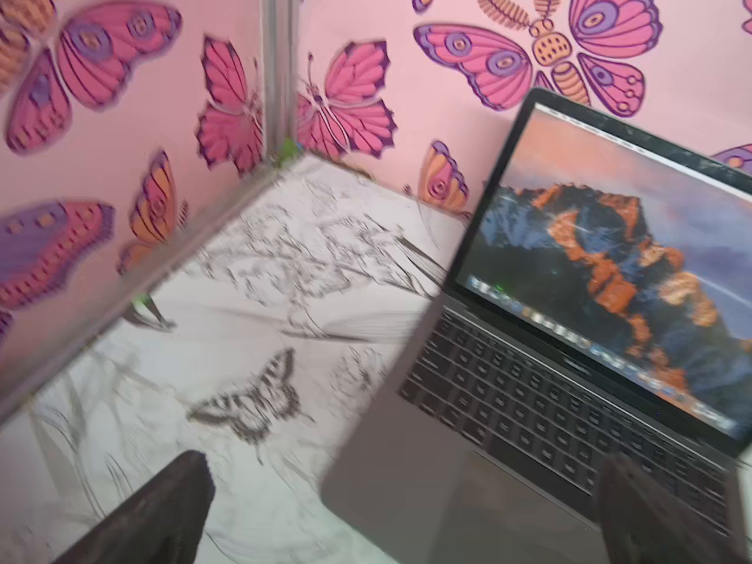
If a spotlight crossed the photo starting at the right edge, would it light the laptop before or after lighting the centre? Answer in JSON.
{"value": "before"}
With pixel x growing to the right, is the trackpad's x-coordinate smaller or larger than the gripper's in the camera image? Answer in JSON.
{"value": "larger"}
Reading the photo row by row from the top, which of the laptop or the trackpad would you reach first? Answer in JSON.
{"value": "the laptop"}
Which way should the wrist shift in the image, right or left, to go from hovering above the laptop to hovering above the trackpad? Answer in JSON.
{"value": "left"}
